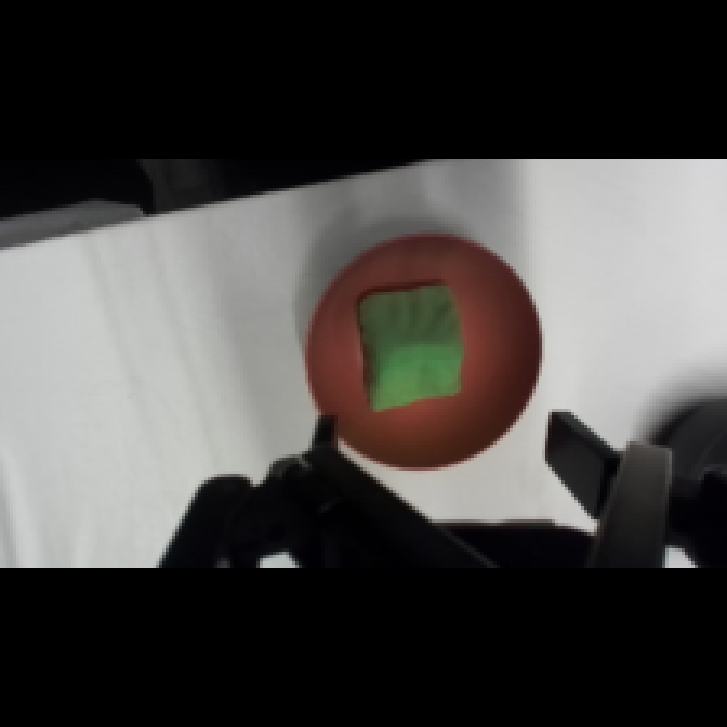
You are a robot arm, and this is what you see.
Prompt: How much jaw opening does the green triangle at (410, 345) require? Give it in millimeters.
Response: approximately 73 millimeters

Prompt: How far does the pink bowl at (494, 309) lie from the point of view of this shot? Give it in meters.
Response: approximately 0.31 meters

